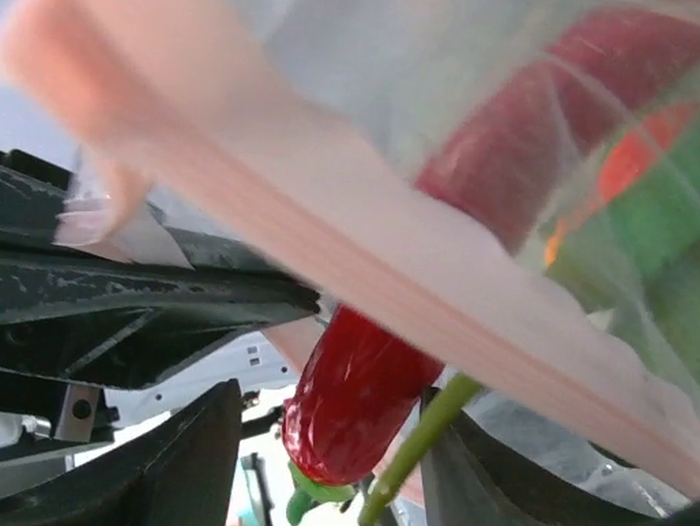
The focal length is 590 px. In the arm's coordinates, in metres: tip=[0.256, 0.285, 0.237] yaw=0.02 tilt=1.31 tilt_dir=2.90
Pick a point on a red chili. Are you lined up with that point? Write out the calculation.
Red chili: pixel (362, 389)
Spot straight below the gripper: (328, 391)
Gap right in the image ≈ 0.005 m
Gap up in the image ≈ 0.004 m
Image right, in the arm's axes = (cos(yaw), sin(yaw)) = (cos(0.02), sin(0.02)) = (1.000, 0.020)
Image up, in the arm's axes = (-sin(yaw), cos(yaw)) = (-0.020, 1.000)
Move = gap right · image right + gap up · image up = 0.005 · (1.000, 0.020) + 0.004 · (-0.020, 1.000) = (0.005, 0.004) m
New position = tip + move = (0.256, 0.285) + (0.005, 0.004) = (0.261, 0.289) m
Distance to move = √(0.005² + 0.004²) = 0.006 m
Lined up (within 0.02 m)? 0.006 < 0.02, so yes
